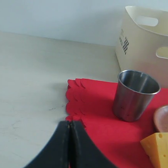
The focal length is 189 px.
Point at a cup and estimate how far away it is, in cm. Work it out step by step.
Pixel: (135, 95)
Edges: (114, 115), (146, 73)
Size in the image = √((146 − 114)² + (115 − 73)²) = 53 px
True size ≈ 9.8 cm
Distance = focal length × true size ÷ size in the image = 189 × 9.8 ÷ 53 = 34.9 cm
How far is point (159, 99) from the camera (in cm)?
43.1
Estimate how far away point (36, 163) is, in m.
0.07
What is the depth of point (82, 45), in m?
0.64
